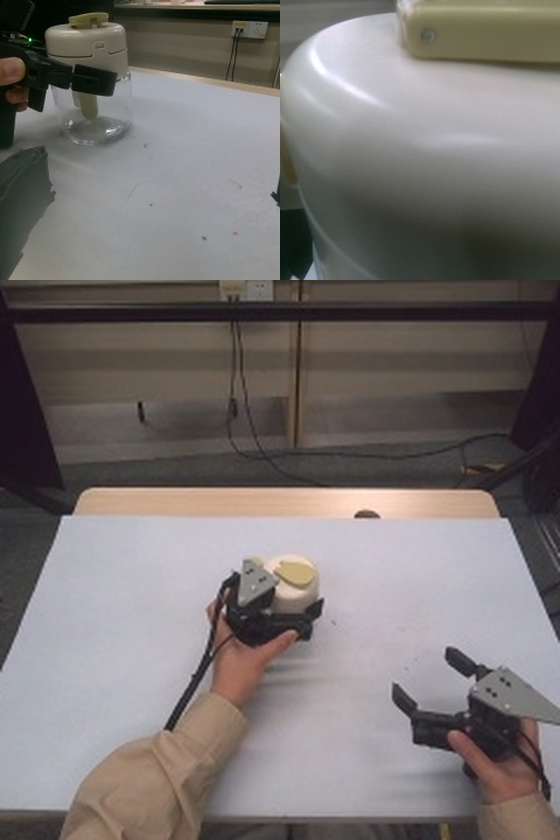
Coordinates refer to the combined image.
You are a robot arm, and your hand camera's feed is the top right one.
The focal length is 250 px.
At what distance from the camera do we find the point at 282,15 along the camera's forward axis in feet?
3.741

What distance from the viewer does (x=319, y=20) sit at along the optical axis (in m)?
1.241

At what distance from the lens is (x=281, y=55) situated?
120.9 centimetres

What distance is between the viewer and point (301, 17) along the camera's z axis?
1.189 m

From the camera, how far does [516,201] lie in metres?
0.039
